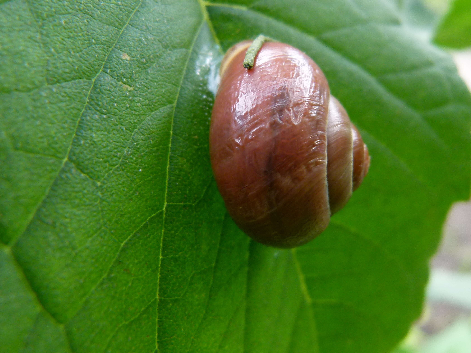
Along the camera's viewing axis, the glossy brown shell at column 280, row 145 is 7 centimeters out.
